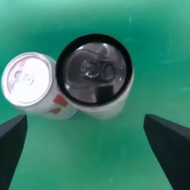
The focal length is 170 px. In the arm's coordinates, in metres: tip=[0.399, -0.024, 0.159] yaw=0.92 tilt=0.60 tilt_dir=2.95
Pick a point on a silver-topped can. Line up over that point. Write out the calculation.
Silver-topped can: at (28, 81)
Spot straight below the gripper: (110, 124)
Offset right in the image ≈ -0.067 m
Offset up in the image ≈ 0.041 m
Image right, in the arm's axes = (cos(yaw), sin(yaw)) = (cos(0.92), sin(0.92)) = (0.606, 0.796)
Image up, in the arm's axes = (-sin(yaw), cos(yaw)) = (-0.796, 0.606)
Move = offset right * image right + offset up * image up = -0.067 * (0.606, 0.796) + 0.041 * (-0.796, 0.606) = (-0.073, -0.028) m
Target = tip + move = (0.399, -0.024) + (-0.073, -0.028) = (0.326, -0.052) m
Length of the move = sqrt((-0.073)^2 + (-0.028)^2) = 0.078 m
Lined up already (within 0.02 m)? 0.078 >= 0.02, so no
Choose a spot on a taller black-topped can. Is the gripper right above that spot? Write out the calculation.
Taller black-topped can: at (95, 67)
Spot straight below the gripper: (110, 124)
Offset right in the image ≈ 0.003 m
Offset up in the image ≈ 0.041 m
Image right, in the arm's axes = (cos(yaw), sin(yaw)) = (cos(0.92), sin(0.92)) = (0.606, 0.796)
Image up, in the arm's axes = (-sin(yaw), cos(yaw)) = (-0.796, 0.606)
Move = offset right * image right + offset up * image up = 0.003 * (0.606, 0.796) + 0.041 * (-0.796, 0.606) = (-0.031, 0.027) m
Target = tip + move = (0.399, -0.024) + (-0.031, 0.027) = (0.368, 0.003) m
Length of the move = sqrt((-0.031)^2 + 0.027^2) = 0.041 m
Lined up (within 0.02 m)? 0.041 >= 0.02, so no
